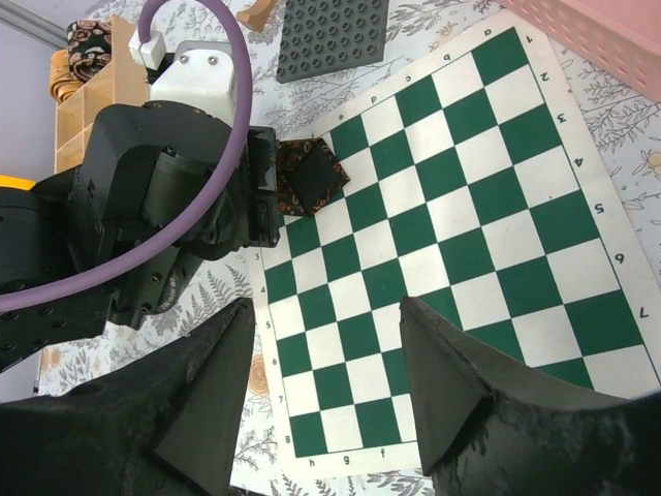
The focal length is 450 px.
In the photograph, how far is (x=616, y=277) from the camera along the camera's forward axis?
29.8cm

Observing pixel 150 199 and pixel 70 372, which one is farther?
pixel 70 372

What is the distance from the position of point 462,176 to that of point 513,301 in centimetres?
10.9

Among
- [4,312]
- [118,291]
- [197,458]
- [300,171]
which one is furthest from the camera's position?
[300,171]

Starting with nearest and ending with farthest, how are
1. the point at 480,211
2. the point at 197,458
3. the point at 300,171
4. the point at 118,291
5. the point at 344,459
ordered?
the point at 197,458, the point at 118,291, the point at 480,211, the point at 344,459, the point at 300,171

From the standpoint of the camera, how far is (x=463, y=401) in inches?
3.19

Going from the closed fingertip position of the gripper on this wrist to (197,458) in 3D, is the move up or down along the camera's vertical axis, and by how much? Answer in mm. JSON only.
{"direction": "down", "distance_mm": 22}

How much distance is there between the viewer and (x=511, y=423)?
60mm

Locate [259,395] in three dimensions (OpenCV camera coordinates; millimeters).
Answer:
(-72, 149, 450)

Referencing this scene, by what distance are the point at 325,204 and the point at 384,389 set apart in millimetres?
181

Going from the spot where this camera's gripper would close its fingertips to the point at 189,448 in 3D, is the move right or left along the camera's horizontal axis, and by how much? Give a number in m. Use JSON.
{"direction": "left", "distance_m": 0.025}

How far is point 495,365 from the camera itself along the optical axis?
0.286ft

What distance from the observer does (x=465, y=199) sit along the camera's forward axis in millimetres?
363

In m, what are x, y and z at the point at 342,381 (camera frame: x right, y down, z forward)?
(0.011, 0.120, 0.399)

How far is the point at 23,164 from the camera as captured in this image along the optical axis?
0.786 meters

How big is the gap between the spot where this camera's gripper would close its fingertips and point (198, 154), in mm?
114

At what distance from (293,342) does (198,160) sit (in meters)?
0.258

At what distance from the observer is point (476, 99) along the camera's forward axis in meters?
0.371

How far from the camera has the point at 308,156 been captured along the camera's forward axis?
1.489ft

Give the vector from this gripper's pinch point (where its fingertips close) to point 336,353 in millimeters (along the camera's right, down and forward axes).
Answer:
(7, 77, 258)

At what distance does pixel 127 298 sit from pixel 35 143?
2.382 feet

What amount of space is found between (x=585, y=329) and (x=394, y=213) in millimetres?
173

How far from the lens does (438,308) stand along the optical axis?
1.186ft

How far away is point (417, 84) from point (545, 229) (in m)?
0.174

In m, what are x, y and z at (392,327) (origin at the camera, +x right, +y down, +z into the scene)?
(0.053, 0.067, 0.380)

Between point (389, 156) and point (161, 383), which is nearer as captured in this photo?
point (161, 383)

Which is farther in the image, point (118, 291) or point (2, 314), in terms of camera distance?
point (118, 291)
